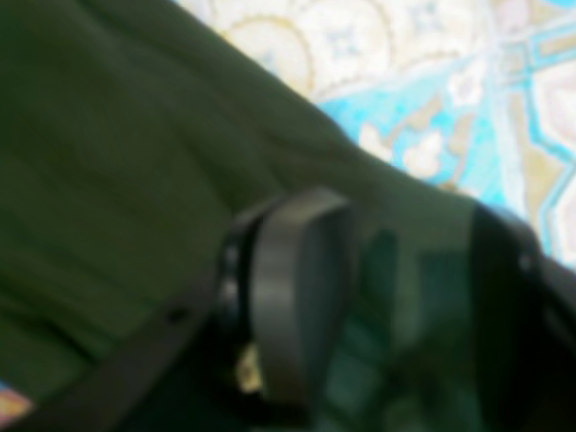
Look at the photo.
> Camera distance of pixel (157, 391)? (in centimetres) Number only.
7.1
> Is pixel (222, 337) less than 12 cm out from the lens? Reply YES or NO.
YES
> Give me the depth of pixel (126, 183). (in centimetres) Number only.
18.5
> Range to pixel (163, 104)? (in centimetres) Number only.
18.0
